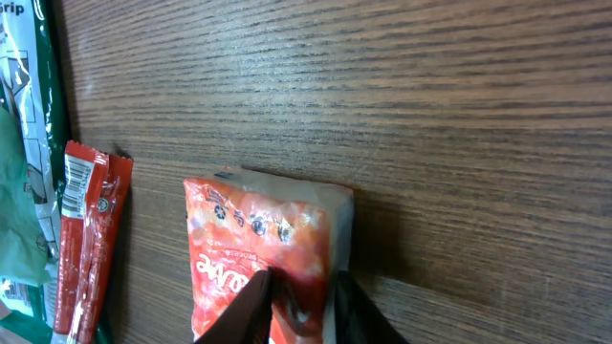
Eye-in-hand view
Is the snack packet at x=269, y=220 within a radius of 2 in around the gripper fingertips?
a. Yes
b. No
a.

